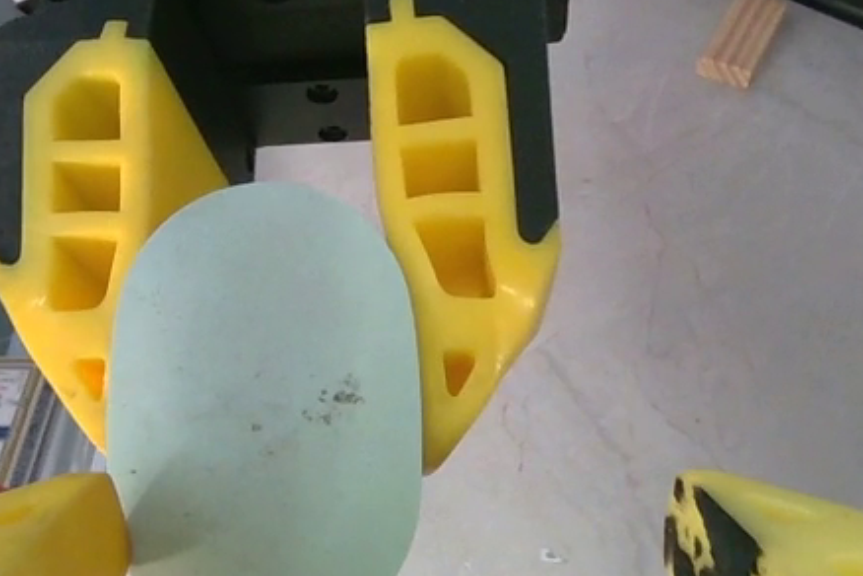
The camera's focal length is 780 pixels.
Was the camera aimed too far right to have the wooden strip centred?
no
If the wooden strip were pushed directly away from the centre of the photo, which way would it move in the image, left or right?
right
